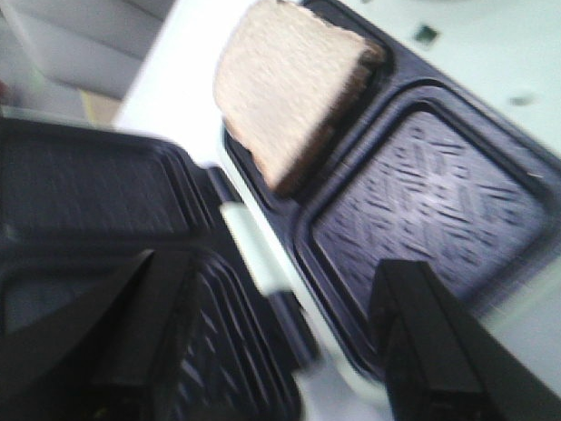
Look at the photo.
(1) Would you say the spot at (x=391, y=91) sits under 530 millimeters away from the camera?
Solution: Yep.
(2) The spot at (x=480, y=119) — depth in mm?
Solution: 208
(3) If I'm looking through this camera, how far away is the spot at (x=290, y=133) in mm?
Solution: 273
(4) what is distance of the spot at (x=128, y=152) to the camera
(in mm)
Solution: 305
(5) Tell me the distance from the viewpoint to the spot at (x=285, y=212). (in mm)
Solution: 289
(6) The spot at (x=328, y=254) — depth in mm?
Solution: 263
